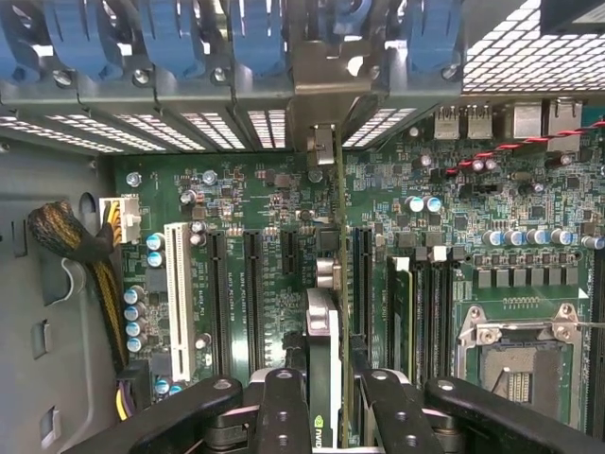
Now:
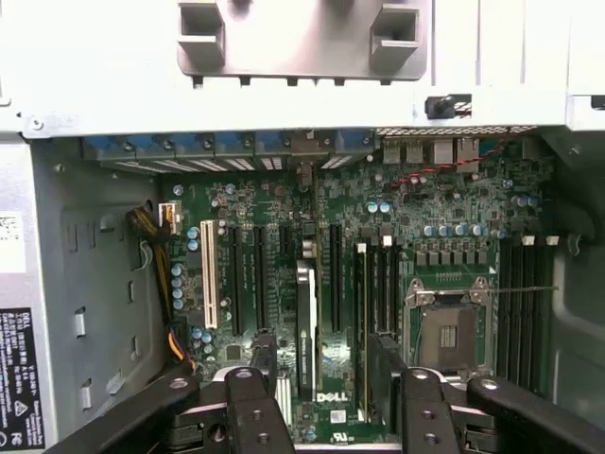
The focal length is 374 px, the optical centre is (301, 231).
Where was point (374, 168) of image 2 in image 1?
[418, 149]
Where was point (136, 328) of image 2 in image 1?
[56, 393]
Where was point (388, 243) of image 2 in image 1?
[442, 257]
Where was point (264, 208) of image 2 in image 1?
[259, 205]
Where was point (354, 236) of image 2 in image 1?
[389, 246]
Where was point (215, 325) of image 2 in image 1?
[186, 376]
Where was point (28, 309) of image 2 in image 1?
out of view
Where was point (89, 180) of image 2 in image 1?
out of view
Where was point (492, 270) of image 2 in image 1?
[582, 294]
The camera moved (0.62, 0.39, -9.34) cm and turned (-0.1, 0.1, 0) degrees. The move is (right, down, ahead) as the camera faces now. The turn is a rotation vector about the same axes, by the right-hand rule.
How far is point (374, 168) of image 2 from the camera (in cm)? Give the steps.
Same point in image 1: (418, 149)
Lens distortion: small
With the camera's turn undone = (418, 149) rotated by (0.1, -0.1, 0) degrees = (417, 148)
Disparity in x = 417 - 374 = 43 px
Pixels from centre = 417 - 301 = 116 px
Depth = (focal length * move right - pixels from centre * move ahead) / disparity = (374 * 0.62 - 116 * (-9.34)) / 43 = (231.88 - (-1083.44)) / 43 = 1315.32 / 43 = 30.6 cm
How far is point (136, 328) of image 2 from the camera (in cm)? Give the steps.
Same point in image 1: (56, 393)
Lens distortion: small
With the camera's turn undone = (56, 393) rotated by (0.1, -0.1, 0) degrees = (55, 392)
Disparity in x = 55 - 136 = -81 px
Pixels from centre = 55 - 301 = -246 px
Depth = (focal length * move right - pixels from centre * move ahead) / disparity = (374 * 0.62 - (-246) * (-9.34)) / (-81) = (231.88 - 2297.64) / (-81) = -2065.76 / (-81) = 25.5 cm
